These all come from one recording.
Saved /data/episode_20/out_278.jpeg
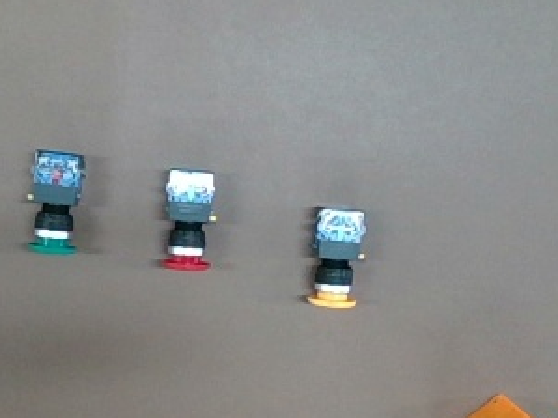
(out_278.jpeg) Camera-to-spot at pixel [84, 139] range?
22.1in
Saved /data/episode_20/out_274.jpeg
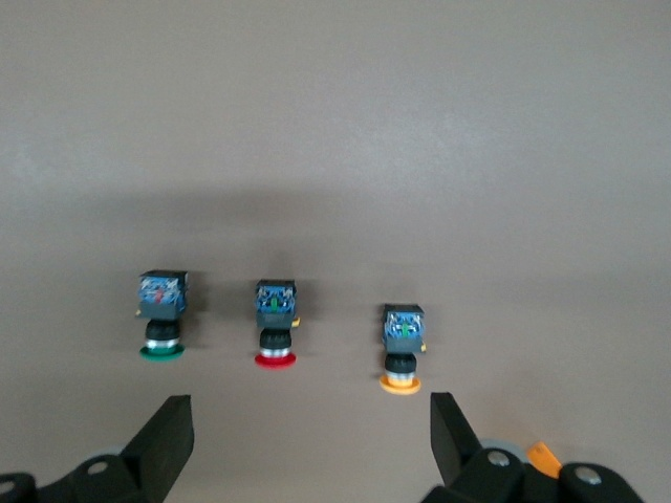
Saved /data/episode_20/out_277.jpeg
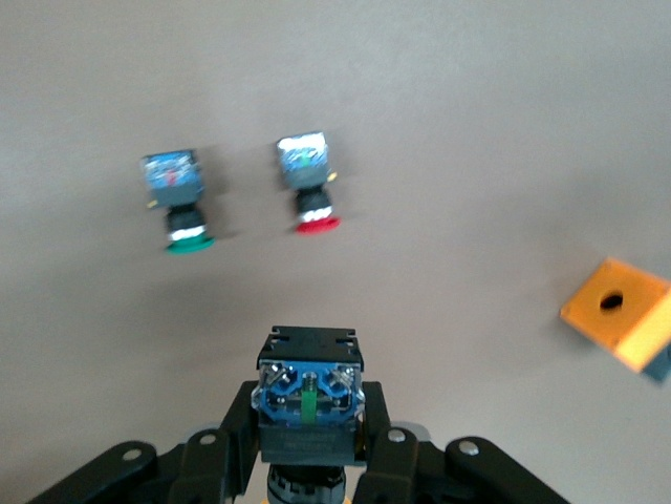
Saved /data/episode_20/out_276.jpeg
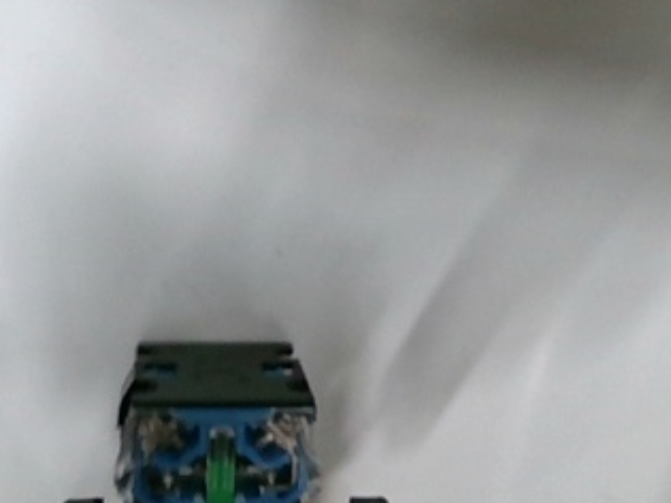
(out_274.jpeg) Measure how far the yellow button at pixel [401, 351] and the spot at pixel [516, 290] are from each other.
5.0in
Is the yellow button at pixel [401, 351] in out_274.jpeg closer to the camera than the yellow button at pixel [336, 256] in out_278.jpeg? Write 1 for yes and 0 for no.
1
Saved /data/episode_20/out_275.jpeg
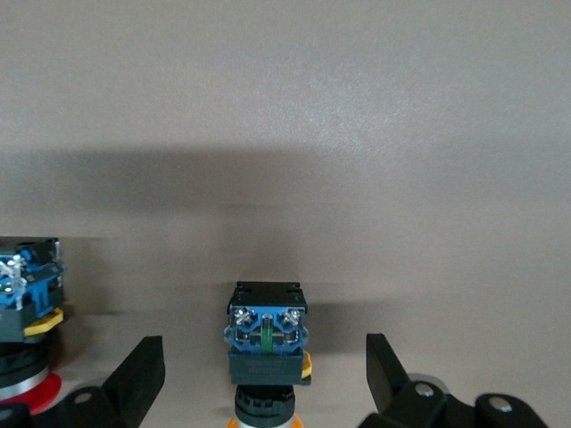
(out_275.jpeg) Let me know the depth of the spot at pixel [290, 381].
6.2in
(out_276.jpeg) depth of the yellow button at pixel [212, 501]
6.1in
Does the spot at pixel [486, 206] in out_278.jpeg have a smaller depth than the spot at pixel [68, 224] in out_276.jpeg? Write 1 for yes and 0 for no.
0
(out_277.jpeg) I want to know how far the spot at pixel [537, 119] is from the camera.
13.7in
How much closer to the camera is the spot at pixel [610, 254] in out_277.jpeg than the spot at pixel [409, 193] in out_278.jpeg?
7.8in
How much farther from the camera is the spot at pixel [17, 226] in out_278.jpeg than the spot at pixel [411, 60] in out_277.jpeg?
9.4in
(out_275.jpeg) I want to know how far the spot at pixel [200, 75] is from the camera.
6.1in
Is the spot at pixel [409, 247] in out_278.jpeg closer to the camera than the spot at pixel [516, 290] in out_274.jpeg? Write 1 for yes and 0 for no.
0
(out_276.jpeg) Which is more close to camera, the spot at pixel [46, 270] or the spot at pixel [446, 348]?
the spot at pixel [46, 270]
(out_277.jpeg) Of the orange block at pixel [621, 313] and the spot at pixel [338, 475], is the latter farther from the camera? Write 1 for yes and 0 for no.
0
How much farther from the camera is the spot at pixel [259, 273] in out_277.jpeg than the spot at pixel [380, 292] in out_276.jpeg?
7.3in
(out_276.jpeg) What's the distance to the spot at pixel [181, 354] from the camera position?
6.6in
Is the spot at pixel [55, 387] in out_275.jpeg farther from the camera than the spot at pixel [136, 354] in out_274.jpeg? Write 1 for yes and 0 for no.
0
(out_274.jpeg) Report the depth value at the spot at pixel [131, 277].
15.0in
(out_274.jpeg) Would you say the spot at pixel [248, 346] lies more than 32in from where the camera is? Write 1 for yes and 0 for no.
0
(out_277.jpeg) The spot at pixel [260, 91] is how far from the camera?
12.5in
